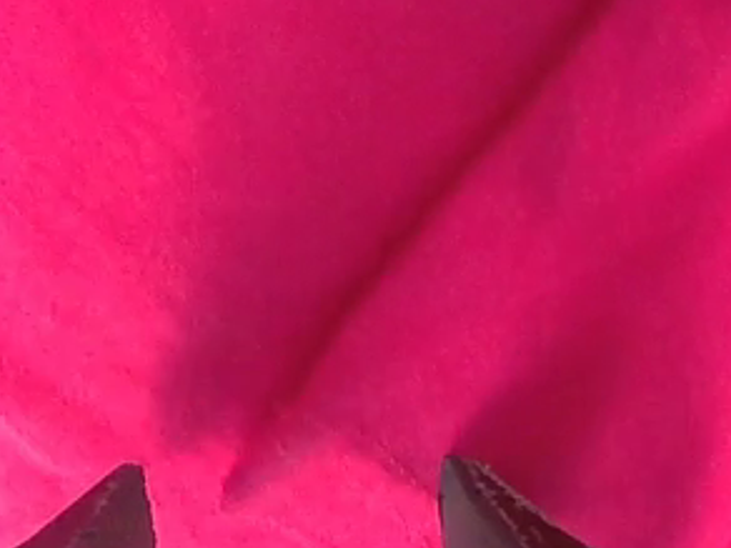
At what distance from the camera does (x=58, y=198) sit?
0.129m

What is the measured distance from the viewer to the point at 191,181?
12.8cm

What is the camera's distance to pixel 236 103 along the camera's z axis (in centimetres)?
12.3

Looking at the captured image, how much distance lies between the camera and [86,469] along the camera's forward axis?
0.505 feet

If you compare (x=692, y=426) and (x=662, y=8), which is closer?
(x=662, y=8)

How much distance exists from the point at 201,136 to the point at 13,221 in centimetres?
2.9

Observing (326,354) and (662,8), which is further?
(326,354)

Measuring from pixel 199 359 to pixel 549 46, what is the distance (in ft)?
0.213

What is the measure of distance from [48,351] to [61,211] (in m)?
0.024

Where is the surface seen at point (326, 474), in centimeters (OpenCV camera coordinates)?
(-0.6, 3.2, 15.1)

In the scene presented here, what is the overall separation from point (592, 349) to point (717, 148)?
3.2 cm

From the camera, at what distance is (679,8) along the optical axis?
11.6cm

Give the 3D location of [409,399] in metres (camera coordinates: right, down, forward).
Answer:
(0.006, 0.018, 0.142)

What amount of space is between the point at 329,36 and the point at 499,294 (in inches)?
1.63

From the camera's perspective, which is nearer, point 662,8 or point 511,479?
point 662,8

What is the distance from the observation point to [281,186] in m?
0.129

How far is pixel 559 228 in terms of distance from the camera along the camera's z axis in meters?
0.130

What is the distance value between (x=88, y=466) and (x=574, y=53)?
0.314 feet

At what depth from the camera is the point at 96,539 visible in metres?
0.108

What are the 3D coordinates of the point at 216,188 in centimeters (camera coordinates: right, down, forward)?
(-2.0, -1.1, 12.9)

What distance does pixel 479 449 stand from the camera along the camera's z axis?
147 mm
